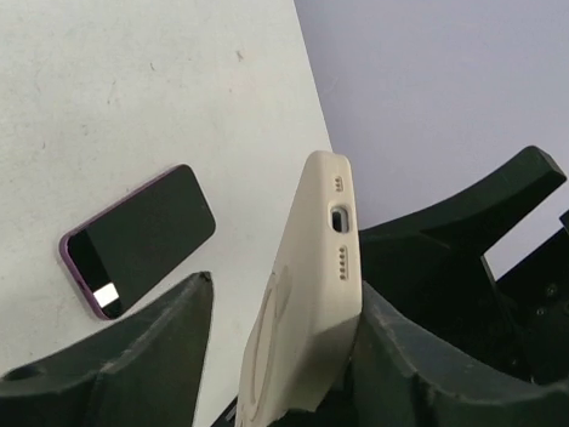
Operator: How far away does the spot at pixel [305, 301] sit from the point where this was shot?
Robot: About 12.7 cm
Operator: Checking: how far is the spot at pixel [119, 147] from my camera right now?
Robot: About 37.7 cm
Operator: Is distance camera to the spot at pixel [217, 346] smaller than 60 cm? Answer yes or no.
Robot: Yes
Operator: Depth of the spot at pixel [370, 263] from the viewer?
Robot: About 20.4 cm
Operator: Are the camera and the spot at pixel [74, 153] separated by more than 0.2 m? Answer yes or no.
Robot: Yes
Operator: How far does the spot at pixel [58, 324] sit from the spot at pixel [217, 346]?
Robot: About 16.4 cm
